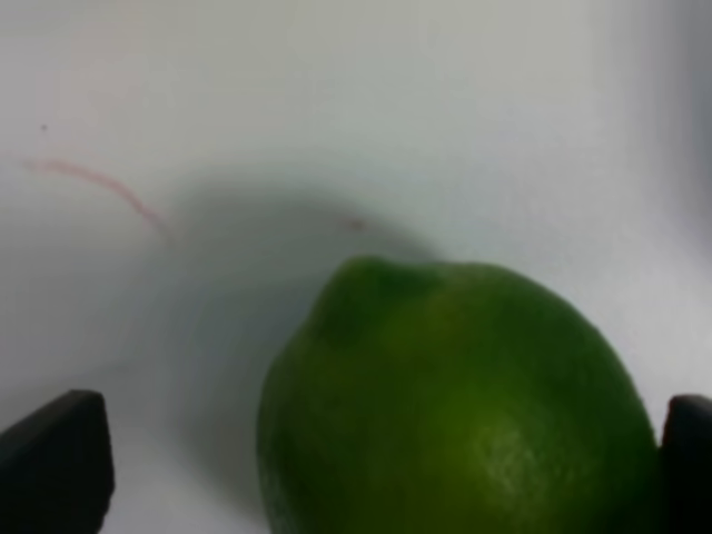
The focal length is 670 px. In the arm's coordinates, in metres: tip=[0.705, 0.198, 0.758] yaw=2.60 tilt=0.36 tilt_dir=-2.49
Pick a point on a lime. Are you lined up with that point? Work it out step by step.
Lime: pixel (456, 405)
Going straight down, the gripper lands at: (380, 435)
Gap right in the picture ≈ 0.005 m
Gap up in the picture ≈ 0.015 m
Picture right, in the arm's axes = (cos(yaw), sin(yaw)) = (cos(2.60), sin(2.60)) = (-0.857, 0.516)
Picture up, in the arm's axes = (-sin(yaw), cos(yaw)) = (-0.516, -0.857)
Move = gap right * picture right + gap up * picture up = 0.005 * (-0.857, 0.516) + 0.015 * (-0.516, -0.857) = (-0.012, -0.010) m
Goal = tip + move = (0.705, 0.198) + (-0.012, -0.010) = (0.693, 0.188) m
Distance to move = sqrt((-0.012)^2 + (-0.010)^2) = 0.016 m
Lined up (within 0.02 m)? 0.016 < 0.02, so yes
